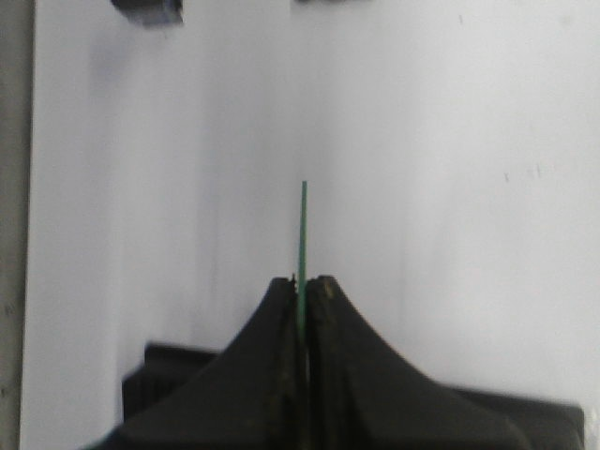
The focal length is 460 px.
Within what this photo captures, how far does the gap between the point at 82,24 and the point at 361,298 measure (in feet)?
0.90

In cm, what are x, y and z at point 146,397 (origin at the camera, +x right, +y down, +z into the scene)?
(-9.5, 11.8, 28.8)

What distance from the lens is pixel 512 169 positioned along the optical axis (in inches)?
10.26

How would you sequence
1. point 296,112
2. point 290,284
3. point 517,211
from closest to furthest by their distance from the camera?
point 290,284
point 517,211
point 296,112

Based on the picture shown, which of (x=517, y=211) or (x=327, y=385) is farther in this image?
(x=517, y=211)

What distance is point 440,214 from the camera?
270 mm

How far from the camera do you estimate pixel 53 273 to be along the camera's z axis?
0.33 metres

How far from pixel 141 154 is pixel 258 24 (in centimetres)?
11.8

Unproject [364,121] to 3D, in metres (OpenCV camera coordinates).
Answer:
(0.039, -0.052, 0.284)

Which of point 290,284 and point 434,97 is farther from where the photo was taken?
point 434,97

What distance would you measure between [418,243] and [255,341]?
20.6 cm

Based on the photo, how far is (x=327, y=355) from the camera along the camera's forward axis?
77 millimetres

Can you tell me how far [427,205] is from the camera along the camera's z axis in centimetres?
27.2

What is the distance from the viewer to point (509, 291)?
0.849 ft

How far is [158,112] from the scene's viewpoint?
318 millimetres

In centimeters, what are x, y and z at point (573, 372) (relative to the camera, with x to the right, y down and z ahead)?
(14.5, 8.9, 24.9)

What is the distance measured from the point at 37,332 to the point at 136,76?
0.19 meters

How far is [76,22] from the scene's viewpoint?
1.103 feet

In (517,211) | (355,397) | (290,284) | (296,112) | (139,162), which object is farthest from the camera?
(139,162)

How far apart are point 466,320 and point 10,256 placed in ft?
1.00

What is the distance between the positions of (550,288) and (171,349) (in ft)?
0.77

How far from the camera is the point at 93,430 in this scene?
31.8 centimetres

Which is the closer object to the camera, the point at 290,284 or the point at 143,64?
the point at 290,284
